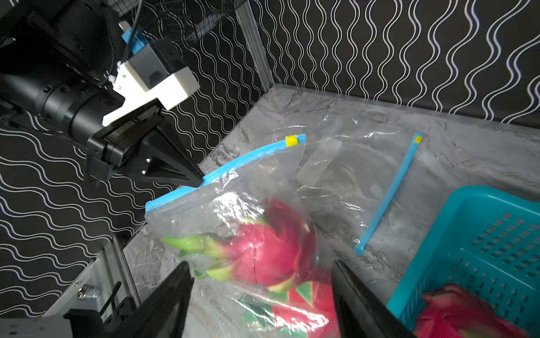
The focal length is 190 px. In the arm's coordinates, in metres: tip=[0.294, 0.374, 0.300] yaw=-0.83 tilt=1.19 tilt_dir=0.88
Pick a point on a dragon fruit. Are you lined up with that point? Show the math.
Dragon fruit: at (263, 254)
Where the gripper would land, going straight down: (315, 313)
Gap right in the picture ≈ -0.044 m
Gap up in the picture ≈ 0.048 m
Picture right, in the arm's axes = (cos(yaw), sin(yaw)) = (cos(-0.83), sin(-0.83)) = (0.675, -0.738)
Picture up, in the arm's axes = (-sin(yaw), cos(yaw)) = (0.738, 0.675)
Move = gap right * picture right + gap up * picture up = -0.044 * (0.675, -0.738) + 0.048 * (0.738, 0.675) = (0.006, 0.065) m
Goal = tip + move = (0.294, 0.374) + (0.006, 0.065) = (0.300, 0.439) m
Length of the move = sqrt(0.006^2 + 0.065^2) = 0.065 m
Lined up (within 0.02 m)? 0.065 >= 0.02, so no
